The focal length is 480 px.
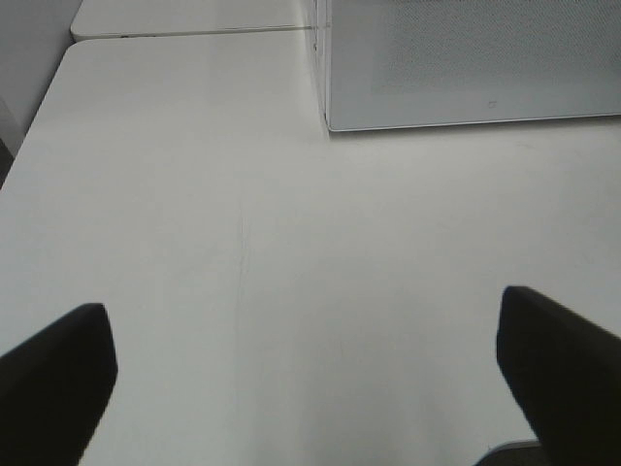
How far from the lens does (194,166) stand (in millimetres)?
526

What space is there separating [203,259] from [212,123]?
20.0 centimetres

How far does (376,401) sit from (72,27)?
2.285 ft

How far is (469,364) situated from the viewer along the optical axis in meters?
0.371

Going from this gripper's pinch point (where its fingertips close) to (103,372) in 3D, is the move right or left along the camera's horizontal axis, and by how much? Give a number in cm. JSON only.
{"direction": "left", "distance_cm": 4.9}

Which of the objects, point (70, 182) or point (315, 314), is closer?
point (315, 314)

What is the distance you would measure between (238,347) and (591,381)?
326mm

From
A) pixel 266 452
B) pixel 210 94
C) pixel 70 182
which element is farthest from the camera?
pixel 210 94

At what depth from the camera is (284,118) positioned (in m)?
0.577

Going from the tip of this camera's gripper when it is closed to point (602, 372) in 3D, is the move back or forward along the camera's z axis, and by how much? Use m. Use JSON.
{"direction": "back", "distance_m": 0.037}

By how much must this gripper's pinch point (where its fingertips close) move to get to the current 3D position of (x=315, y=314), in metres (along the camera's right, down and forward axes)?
(0.006, 0.054, 0.282)

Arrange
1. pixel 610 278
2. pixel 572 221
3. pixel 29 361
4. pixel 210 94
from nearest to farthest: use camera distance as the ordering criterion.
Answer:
pixel 29 361 < pixel 610 278 < pixel 572 221 < pixel 210 94

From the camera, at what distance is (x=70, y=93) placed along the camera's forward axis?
2.042 feet

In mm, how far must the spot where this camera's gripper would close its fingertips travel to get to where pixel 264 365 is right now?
271

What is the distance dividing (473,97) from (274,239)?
0.863ft

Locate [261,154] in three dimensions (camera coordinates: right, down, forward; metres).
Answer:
(-0.053, -0.064, 0.535)

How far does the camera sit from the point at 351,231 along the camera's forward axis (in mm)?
461

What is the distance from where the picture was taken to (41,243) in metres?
0.460

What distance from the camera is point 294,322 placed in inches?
15.67

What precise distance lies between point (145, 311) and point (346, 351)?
0.174 metres

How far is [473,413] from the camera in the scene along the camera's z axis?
34.8cm

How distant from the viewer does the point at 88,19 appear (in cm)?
74.8

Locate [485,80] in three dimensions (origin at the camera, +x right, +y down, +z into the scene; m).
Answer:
(0.184, -0.137, 0.501)

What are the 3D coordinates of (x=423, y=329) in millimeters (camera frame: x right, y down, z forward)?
(93, 96, 391)

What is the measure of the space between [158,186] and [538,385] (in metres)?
0.456
